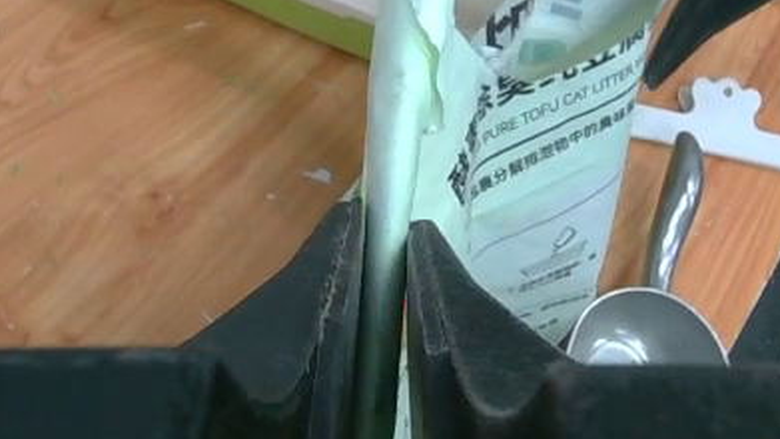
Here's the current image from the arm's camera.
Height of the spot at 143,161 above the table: 0.0 centimeters
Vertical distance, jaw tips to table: 24.3 centimeters
